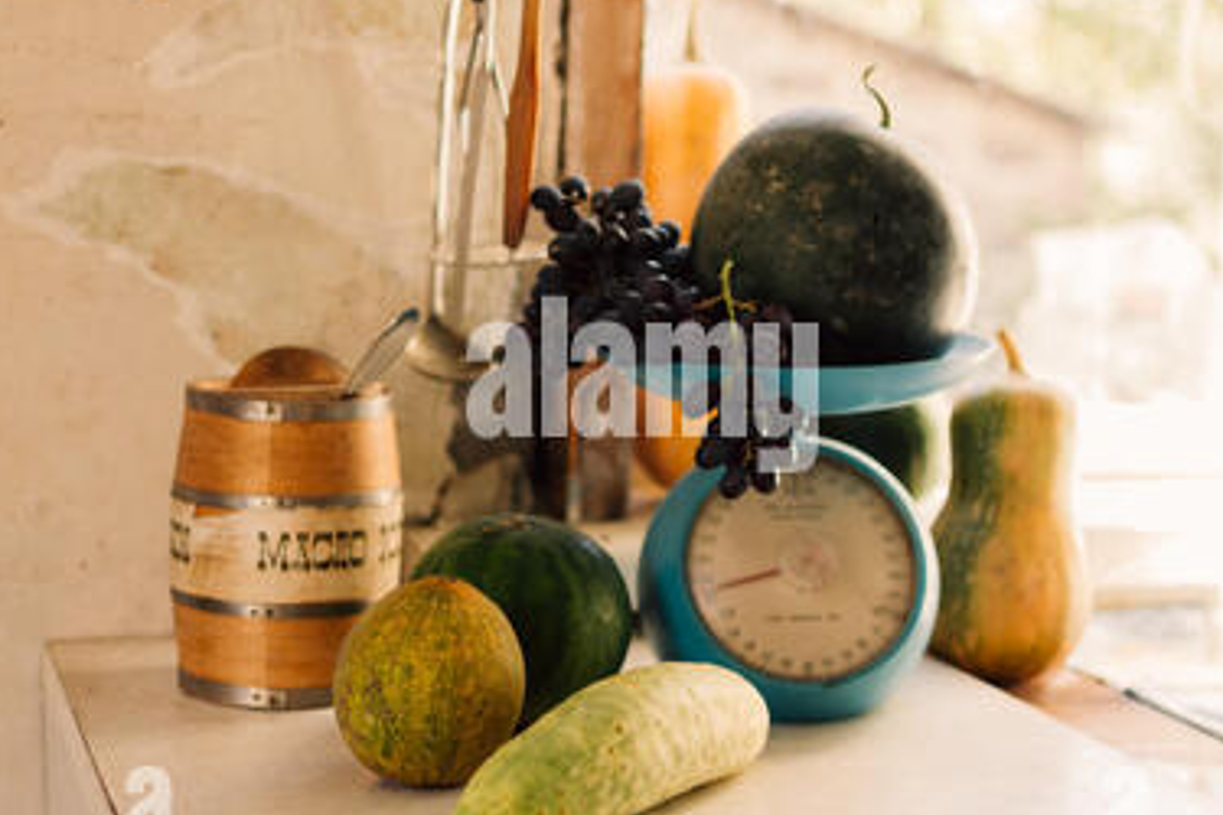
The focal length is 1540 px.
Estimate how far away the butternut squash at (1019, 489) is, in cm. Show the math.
Endpoints: (1010, 338), (997, 686)
True span ~ 27.5 cm
Span in the image = sqrt((1010 - 997)**2 + (686 - 338)**2) = 348 px
Distance from the camera = focal length * true span / span in the image = 1540 * 27.5 / 348 = 121.7 cm
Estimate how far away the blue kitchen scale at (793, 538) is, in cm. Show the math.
Endpoints: (820, 369), (817, 722)
True span ~ 22.6 cm
Span in the image = sqrt((820 - 817)**2 + (722 - 369)**2) = 353 px
Distance from the camera = focal length * true span / span in the image = 1540 * 22.6 / 353 = 98.6 cm
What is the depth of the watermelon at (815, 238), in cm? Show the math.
Endpoints: (689, 242), (972, 242)
True span ~ 17.6 cm
Span in the image = 972 - 689 = 283 px
Distance from the camera = focal length * true span / span in the image = 1540 * 17.6 / 283 = 95.8 cm
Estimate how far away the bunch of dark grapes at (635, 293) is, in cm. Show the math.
Endpoints: (536, 188), (770, 489)
True span ~ 23.6 cm
Span in the image = sqrt((770 - 536)**2 + (489 - 188)**2) = 381 px
Distance from the camera = focal length * true span / span in the image = 1540 * 23.6 / 381 = 95.4 cm
